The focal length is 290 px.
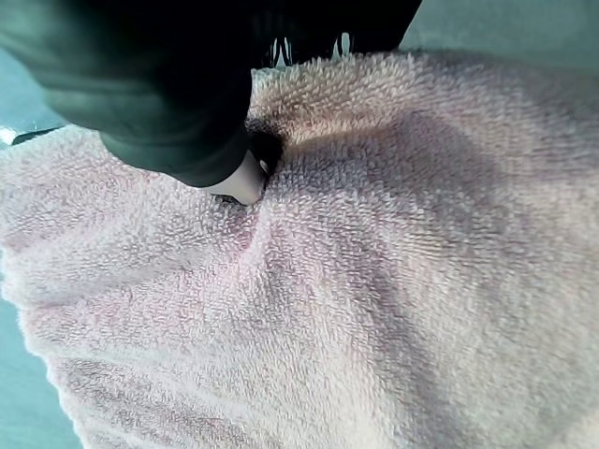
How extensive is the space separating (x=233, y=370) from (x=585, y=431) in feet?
0.46

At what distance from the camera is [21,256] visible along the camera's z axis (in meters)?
0.13

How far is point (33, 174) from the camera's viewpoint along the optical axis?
0.11 m

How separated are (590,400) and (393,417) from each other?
0.07m

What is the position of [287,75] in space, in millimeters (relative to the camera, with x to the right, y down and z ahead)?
(1, -50, 91)

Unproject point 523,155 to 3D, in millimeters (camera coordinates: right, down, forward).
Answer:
(80, -28, 99)

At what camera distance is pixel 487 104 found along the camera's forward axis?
95 mm

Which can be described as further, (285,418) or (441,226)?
(285,418)

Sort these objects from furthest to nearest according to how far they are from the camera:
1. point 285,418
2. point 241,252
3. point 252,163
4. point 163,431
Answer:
point 163,431, point 285,418, point 241,252, point 252,163

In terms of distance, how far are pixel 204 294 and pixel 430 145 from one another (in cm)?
9.8

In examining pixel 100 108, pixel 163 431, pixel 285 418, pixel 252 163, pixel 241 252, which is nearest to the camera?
pixel 100 108

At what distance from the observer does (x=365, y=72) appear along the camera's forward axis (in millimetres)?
87

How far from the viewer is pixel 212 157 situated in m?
0.07

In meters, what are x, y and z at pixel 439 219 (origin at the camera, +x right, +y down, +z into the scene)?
(0.051, -0.006, 0.098)

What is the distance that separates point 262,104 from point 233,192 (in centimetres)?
3.1

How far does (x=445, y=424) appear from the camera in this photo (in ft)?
0.38

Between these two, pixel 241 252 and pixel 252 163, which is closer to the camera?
pixel 252 163

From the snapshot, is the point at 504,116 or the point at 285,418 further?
the point at 285,418

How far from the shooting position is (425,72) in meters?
0.09

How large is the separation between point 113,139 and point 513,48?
14.2 cm

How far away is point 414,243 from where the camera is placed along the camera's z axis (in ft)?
0.32

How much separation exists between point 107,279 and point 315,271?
0.09 metres

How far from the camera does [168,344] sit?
12.4cm
